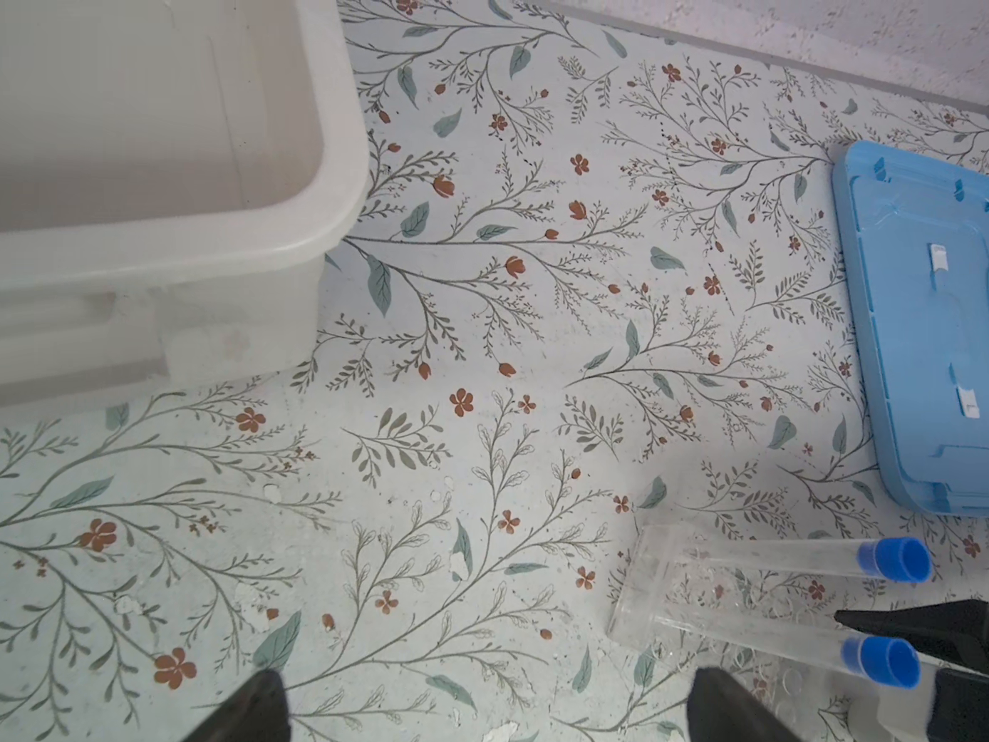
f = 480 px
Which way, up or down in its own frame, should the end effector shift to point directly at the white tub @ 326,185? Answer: You'd move up.
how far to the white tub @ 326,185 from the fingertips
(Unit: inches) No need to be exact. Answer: 5 in from the fingertips.
